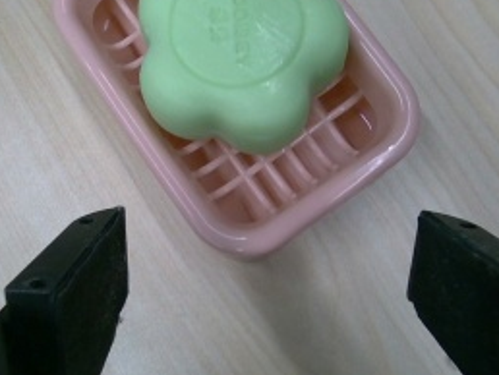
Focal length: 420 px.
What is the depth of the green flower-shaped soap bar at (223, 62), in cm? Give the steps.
Actual size ≈ 5.9 cm
Edge pixels: (144, 62), (343, 62)
Size in pixels = 343 - 144 = 199 px
Depth = focal length * actual size / size in pixels = 420 * 5.9 / 199 = 12.5 cm
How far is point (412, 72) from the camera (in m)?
0.168
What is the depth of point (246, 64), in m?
0.117
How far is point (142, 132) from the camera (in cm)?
13.7
